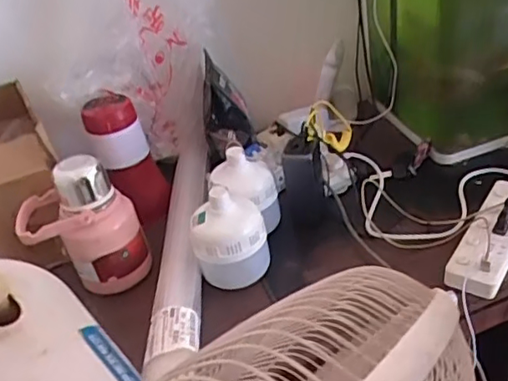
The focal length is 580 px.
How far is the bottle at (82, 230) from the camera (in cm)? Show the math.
Edge pixels: (32, 195), (134, 286)
True span ≈ 18.5 cm
Apparent span = √((134 − 32)² + (286 − 195)²) = 137 px
Depth = focal length × true span / apparent span = 580 × 18.5 / 137 = 78.3 cm
